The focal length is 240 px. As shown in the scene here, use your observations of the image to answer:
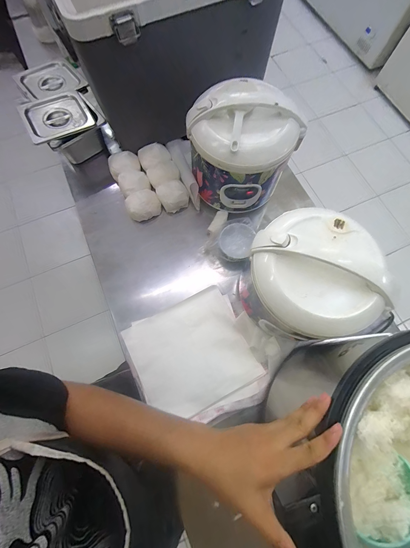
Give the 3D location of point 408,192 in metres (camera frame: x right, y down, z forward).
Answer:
(1.407, -0.564, 1.655)

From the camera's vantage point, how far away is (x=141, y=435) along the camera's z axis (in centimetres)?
30.8

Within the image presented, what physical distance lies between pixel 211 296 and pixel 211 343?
0.385ft

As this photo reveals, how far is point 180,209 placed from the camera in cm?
71.8

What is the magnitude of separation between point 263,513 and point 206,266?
0.504 meters

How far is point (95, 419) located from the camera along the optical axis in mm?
316

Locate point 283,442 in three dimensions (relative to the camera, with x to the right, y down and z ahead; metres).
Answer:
(0.094, 0.202, 0.286)

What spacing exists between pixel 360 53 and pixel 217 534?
8.939 ft

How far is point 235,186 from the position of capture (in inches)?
22.84

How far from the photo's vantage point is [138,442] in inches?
11.91

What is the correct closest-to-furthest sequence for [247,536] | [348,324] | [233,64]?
1. [348,324]
2. [247,536]
3. [233,64]

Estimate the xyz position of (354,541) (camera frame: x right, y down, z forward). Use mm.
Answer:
(154, 277, 247)

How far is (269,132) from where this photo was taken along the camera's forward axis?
1.721 ft

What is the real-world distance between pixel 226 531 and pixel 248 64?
1.103m

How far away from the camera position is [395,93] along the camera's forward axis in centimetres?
181.6

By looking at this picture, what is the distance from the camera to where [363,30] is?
5.339ft

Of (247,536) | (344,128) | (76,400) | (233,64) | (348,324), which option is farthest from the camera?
(344,128)

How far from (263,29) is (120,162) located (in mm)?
488

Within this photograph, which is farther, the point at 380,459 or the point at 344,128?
the point at 344,128

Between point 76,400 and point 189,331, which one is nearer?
point 76,400

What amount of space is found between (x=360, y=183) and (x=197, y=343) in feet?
5.833

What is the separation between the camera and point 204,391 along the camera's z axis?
0.566m

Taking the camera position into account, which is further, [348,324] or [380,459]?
[348,324]
